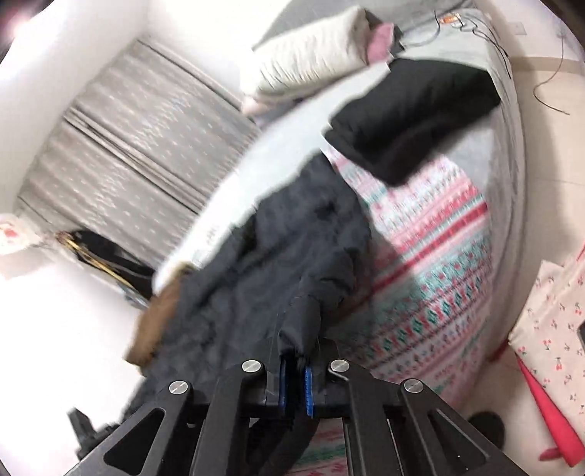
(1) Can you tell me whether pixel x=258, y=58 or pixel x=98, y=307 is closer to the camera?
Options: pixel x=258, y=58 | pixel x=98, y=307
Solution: pixel x=258, y=58
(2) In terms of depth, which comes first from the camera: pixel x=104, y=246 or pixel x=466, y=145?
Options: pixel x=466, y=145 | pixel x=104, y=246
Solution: pixel x=466, y=145
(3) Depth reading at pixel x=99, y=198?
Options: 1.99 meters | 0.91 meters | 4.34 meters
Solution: 1.99 meters
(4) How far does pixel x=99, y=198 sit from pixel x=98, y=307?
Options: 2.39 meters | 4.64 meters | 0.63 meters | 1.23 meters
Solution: 1.23 meters
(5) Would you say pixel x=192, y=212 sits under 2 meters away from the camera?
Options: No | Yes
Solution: No
